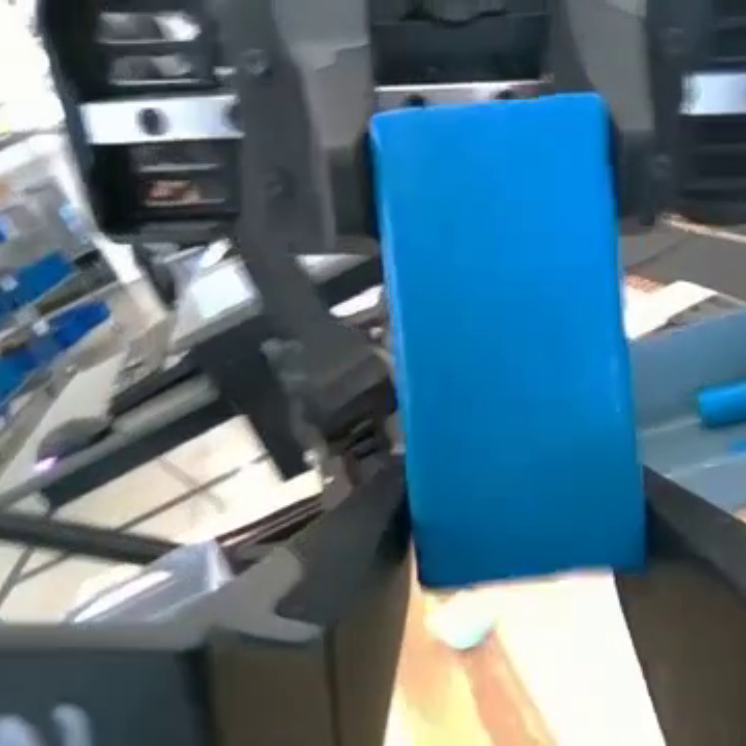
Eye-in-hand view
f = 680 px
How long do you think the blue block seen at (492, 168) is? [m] 0.061
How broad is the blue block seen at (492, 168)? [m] 0.030
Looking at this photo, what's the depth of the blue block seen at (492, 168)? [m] 0.086
